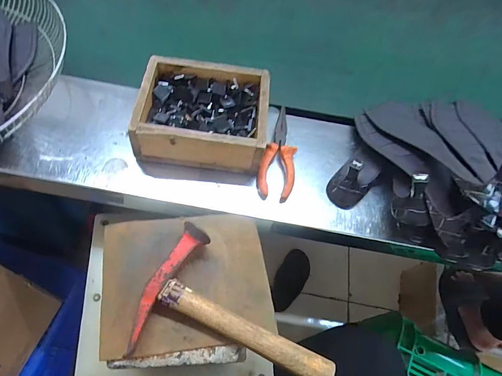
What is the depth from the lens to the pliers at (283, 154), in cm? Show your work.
Edge pixels: (281, 106), (265, 198)
Physical size across the view ≈ 13.9 cm
Size in the image = sqrt((281 - 265)^2 + (198 - 106)^2) = 93 px
Focal length ≈ 320 px
Depth = focal length * physical size / size in the image = 320 * 13.9 / 93 = 47.8 cm
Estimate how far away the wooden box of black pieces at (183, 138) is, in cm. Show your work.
Edge pixels: (134, 106), (267, 122)
Physical size across the view ≈ 19.7 cm
Size in the image = sqrt((267 - 134)^2 + (122 - 106)^2) = 134 px
Depth = focal length * physical size / size in the image = 320 * 19.7 / 134 = 47.0 cm
